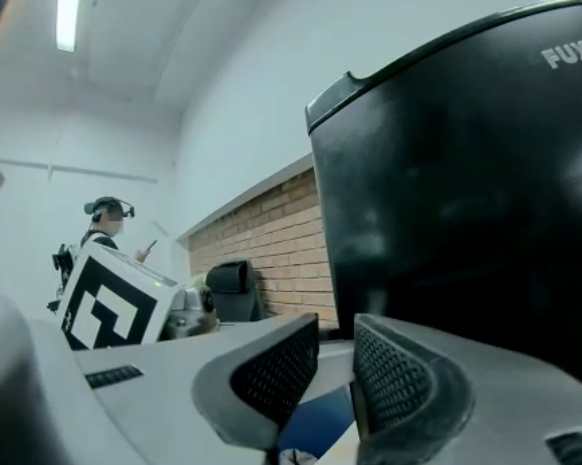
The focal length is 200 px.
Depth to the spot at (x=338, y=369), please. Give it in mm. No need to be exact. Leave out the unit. 107
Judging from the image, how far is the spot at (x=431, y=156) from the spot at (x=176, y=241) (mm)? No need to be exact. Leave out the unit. 2598
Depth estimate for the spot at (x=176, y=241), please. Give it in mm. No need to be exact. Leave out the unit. 2280
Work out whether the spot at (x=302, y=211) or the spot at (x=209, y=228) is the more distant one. spot at (x=209, y=228)
